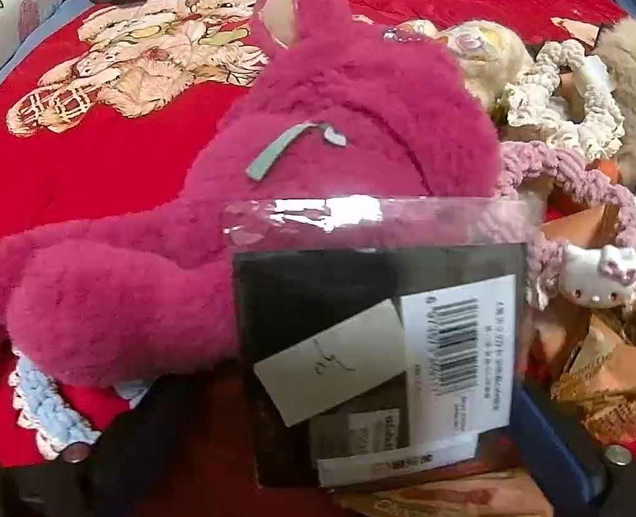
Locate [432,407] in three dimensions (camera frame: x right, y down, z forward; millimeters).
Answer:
(26, 35, 81)

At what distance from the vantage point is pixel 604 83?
0.13 meters

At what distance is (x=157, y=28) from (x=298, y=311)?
1.059ft

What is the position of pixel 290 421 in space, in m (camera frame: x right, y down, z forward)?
(-0.006, 0.035, 0.079)

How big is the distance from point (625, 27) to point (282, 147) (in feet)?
0.62

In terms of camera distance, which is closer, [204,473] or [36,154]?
[204,473]

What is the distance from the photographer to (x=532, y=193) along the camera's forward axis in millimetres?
116

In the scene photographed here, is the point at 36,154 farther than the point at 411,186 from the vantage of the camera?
Yes

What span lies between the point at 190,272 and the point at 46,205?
0.386 ft

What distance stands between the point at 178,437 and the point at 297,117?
93 millimetres

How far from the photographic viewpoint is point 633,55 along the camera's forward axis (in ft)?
0.37

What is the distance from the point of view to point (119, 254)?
8.7cm

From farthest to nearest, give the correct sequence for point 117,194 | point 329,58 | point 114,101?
1. point 114,101
2. point 117,194
3. point 329,58

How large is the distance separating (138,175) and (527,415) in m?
0.17

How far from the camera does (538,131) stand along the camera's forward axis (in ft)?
0.40

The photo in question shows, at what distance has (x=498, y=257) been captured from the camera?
0.08 meters

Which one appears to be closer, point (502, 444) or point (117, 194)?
point (502, 444)

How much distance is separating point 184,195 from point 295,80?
0.04 m

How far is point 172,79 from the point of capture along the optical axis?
0.20 meters

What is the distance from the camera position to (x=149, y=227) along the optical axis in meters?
0.09

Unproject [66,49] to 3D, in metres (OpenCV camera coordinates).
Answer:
(-0.244, -0.198, 0.265)

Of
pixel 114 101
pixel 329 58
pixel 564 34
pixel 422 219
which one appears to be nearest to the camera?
pixel 422 219

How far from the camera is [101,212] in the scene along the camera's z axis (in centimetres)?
14.3
